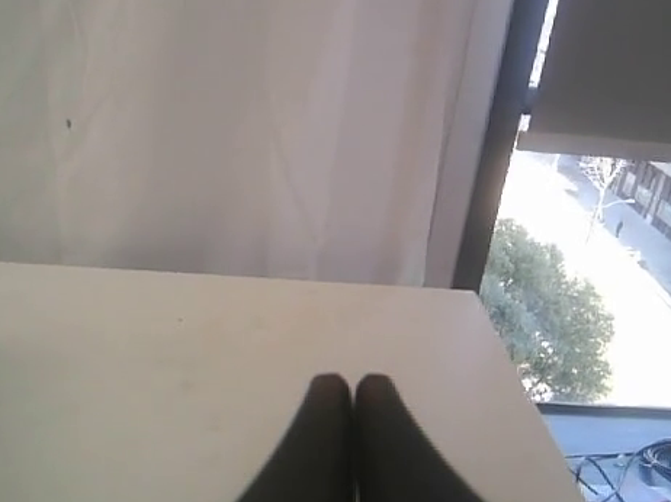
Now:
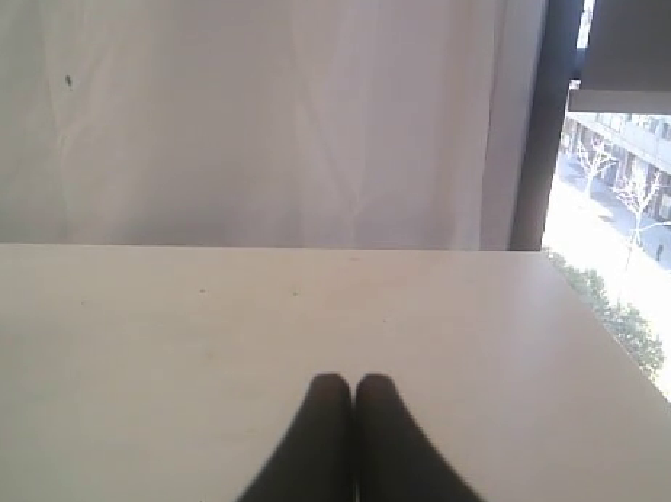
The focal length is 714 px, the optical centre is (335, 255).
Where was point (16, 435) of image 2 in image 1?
[28, 456]
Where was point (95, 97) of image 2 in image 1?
[91, 139]
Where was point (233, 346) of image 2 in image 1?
[206, 375]
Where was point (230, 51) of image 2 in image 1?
[214, 106]
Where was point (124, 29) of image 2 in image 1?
[120, 83]
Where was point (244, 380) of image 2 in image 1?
[215, 410]
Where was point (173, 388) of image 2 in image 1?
[156, 415]
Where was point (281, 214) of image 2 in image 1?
[252, 244]
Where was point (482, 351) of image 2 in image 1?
[415, 388]
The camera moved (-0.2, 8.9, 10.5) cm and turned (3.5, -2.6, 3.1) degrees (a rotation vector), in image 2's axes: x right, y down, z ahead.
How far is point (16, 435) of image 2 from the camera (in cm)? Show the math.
Same point in image 1: (28, 456)
Lens distortion: small
Corrected for the turn = (28, 456) rotated by (-3.5, 2.6, -3.1) degrees = (72, 515)
Shift in y = 515 - 435 = 80 px
Pixels from centre = 515 - 255 = 260 px
Depth = (focal length * move down - pixels from centre * move ahead) / shift = (714 * 8.9 - 260 * 10.5) / 80 = (6354.6 - 2730) / 80 = 3624.6 / 80 = 45.3 cm
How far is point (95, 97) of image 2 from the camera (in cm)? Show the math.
Same point in image 1: (91, 139)
Lens distortion: small
Corrected for the turn = (91, 139) rotated by (-3.5, 2.6, -3.1) degrees = (124, 197)
Shift in y = 197 - 97 = 100 px
Pixels from centre = 197 - 255 = -58 px
Depth = (focal length * move down - pixels from centre * move ahead) / shift = (714 * 8.9 - (-58) * 10.5) / 100 = (6354.6 - (-609)) / 100 = 6963.6 / 100 = 69.6 cm
